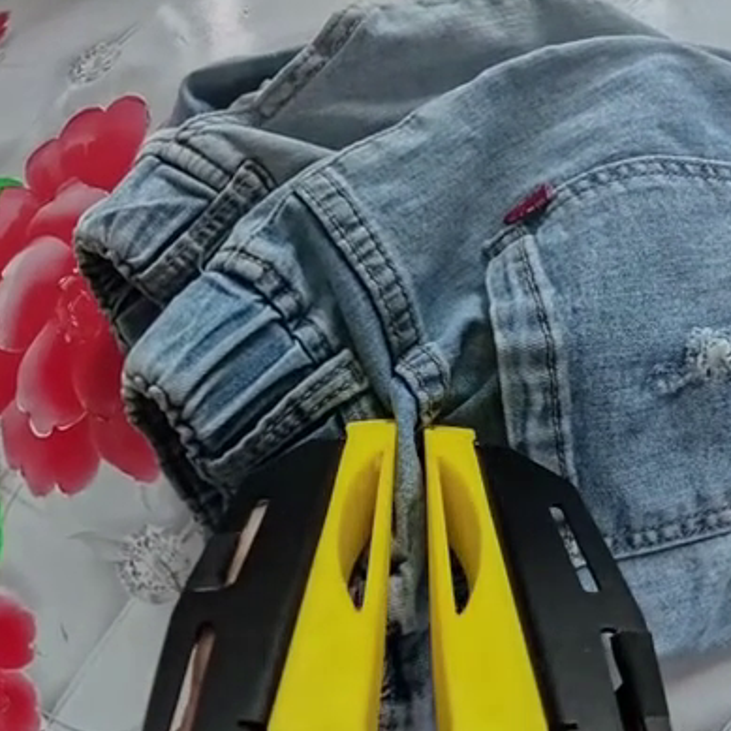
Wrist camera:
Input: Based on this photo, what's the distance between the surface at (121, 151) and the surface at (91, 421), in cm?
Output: 13.9cm
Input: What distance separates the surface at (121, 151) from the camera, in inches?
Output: 10.0in
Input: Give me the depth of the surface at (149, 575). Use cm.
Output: 20.6cm
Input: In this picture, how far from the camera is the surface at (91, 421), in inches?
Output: 8.9in
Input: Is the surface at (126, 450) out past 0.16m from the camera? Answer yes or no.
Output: Yes
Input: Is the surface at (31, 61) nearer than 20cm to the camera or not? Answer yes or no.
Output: No
